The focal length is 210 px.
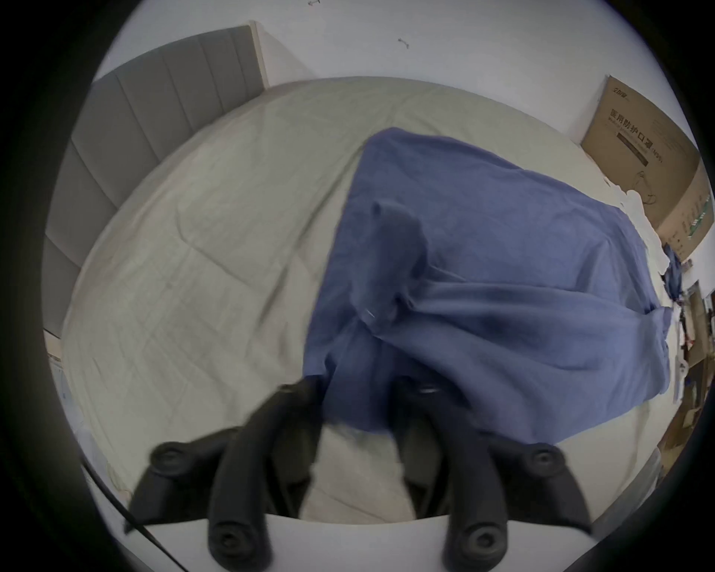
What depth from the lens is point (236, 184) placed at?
202 mm

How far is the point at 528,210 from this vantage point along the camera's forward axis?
0.578ft

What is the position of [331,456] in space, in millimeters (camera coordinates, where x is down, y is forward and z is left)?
(93, 91, 14)

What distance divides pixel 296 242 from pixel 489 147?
32.6cm

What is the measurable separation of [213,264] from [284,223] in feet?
0.231

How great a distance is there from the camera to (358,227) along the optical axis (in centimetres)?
16.2

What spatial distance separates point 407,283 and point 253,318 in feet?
0.375

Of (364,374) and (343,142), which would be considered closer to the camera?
(364,374)

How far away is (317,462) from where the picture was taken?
0.294ft

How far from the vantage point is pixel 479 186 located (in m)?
0.189

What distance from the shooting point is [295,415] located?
0.087 metres

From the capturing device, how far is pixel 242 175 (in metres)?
0.210

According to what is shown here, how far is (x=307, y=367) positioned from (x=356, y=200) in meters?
0.141

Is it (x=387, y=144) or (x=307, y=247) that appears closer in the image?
(x=307, y=247)

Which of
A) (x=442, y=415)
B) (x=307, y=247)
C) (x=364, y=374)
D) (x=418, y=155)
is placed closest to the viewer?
(x=442, y=415)

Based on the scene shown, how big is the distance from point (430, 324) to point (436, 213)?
94 millimetres

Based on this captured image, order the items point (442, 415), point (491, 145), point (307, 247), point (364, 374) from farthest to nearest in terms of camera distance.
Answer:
point (491, 145) > point (307, 247) > point (364, 374) > point (442, 415)

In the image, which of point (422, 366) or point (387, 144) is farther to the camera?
point (387, 144)

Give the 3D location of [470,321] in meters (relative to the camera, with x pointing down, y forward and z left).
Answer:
(0.028, 0.150, -0.088)

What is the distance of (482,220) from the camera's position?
166 millimetres

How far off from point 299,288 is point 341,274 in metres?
0.030

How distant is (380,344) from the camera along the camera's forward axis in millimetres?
143

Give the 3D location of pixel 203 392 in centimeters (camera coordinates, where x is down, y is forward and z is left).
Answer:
(7.1, 10.5, 10.3)
